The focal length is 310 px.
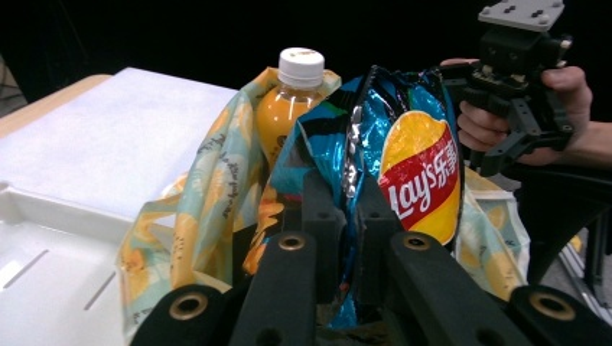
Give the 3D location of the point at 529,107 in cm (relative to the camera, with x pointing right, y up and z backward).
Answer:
(18.8, 5.6, -26.2)

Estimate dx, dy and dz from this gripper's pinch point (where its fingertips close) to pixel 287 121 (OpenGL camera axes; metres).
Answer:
(-0.022, 0.042, -0.094)

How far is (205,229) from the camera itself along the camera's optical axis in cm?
16.9

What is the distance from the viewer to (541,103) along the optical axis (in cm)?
26.1

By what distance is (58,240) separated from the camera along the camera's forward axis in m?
0.262

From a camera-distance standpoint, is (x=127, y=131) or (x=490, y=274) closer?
(x=490, y=274)

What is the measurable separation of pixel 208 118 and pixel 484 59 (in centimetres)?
34.1

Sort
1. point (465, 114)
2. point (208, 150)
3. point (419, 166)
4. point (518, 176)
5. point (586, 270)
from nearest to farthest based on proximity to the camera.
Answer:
1. point (419, 166)
2. point (208, 150)
3. point (465, 114)
4. point (518, 176)
5. point (586, 270)

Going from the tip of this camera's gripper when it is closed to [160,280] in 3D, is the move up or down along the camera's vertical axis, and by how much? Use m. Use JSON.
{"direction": "down", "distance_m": 0.061}

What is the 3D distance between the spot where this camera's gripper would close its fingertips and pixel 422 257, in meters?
0.050

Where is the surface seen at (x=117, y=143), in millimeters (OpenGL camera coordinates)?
(-228, 36, -375)

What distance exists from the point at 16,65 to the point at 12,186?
118.1cm

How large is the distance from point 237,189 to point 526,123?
0.749 feet

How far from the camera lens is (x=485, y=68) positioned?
0.950 feet

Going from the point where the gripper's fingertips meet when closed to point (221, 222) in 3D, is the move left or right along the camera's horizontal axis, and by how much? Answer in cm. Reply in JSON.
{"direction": "left", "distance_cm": 5.8}

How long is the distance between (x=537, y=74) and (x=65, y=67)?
4.978 feet

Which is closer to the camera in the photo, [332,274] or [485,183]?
[332,274]

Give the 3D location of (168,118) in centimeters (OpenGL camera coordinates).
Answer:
(-19.0, 7.5, -42.8)

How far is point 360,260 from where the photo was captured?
81 millimetres

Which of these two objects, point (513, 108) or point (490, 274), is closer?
point (490, 274)

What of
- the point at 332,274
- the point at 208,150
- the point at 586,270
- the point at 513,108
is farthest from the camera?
the point at 586,270

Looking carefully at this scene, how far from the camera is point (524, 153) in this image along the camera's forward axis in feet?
0.799

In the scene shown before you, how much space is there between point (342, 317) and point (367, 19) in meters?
1.111

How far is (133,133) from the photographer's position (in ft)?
1.292

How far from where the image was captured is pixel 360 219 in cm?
8.0

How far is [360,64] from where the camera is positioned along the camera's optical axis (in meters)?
1.130

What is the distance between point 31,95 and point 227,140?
4.560 ft
